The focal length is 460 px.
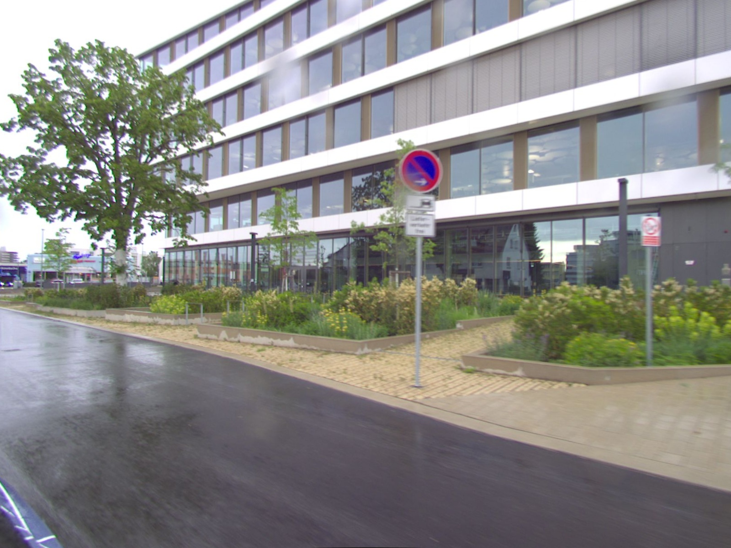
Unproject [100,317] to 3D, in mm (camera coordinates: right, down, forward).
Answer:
(-12706, 2017, 22011)

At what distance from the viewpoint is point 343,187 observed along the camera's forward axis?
32941 millimetres

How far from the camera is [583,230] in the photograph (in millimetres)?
22731

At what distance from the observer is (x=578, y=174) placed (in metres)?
21.9

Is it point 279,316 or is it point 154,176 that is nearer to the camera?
point 279,316

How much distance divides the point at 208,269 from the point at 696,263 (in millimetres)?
39805

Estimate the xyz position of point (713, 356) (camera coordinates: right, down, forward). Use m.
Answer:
(5.96, 1.38, 7.74)

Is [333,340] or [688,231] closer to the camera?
[333,340]

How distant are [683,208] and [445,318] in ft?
49.5

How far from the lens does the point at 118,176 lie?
22.3 metres

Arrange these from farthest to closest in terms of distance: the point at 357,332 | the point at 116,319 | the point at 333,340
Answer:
the point at 116,319 → the point at 333,340 → the point at 357,332

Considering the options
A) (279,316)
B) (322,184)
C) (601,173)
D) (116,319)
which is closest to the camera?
(279,316)

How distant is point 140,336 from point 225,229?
30.7 meters

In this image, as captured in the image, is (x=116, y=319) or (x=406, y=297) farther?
(x=116, y=319)

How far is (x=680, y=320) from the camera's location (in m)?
8.25

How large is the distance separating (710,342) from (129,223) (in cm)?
2413

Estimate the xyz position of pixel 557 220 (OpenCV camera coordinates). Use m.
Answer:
(10.04, -2.70, 23.68)

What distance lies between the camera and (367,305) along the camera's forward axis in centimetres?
1212

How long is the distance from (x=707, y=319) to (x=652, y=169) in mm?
13649

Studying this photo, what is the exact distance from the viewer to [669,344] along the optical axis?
8.47m

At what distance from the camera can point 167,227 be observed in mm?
26565

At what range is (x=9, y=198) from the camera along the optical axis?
24.9m

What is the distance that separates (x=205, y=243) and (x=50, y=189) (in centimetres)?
2233
